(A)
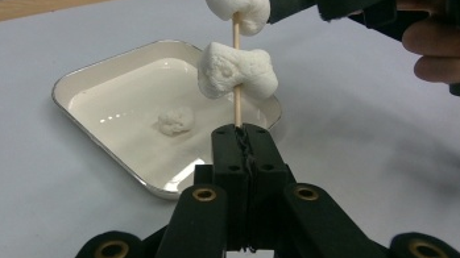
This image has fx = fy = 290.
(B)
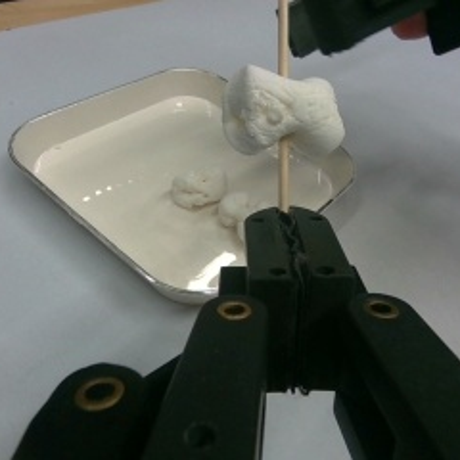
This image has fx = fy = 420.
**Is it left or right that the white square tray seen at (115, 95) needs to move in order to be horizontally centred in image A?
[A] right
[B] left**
A

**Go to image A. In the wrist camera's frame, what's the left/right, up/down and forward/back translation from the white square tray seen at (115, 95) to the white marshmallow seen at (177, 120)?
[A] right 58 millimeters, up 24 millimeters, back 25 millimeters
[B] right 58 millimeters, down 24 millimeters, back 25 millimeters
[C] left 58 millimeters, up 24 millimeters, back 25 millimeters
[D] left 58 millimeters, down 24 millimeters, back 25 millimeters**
B

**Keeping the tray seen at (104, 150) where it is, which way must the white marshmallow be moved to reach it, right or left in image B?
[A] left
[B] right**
A

